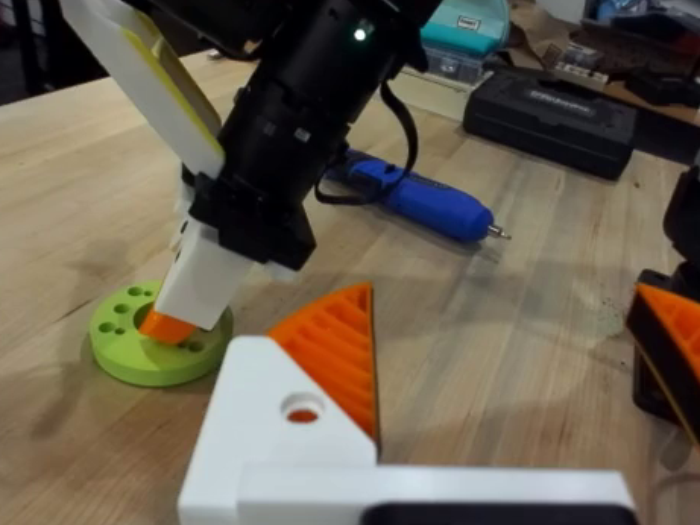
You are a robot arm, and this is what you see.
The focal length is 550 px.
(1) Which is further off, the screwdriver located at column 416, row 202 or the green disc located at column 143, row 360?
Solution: The screwdriver is deeper.
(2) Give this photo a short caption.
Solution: Robot arm at a wooden workbench
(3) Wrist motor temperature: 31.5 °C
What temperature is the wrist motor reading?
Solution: 31.5 °C
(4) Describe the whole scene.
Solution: A black and white robot arm reaches down to a round green part with holes in it, on a light wooden tabletop. A blue screwdriver-like tool lies behind the arm, with a black case and assorted clutter towards the back. White and orange gripper parts fill the bottom of the view.
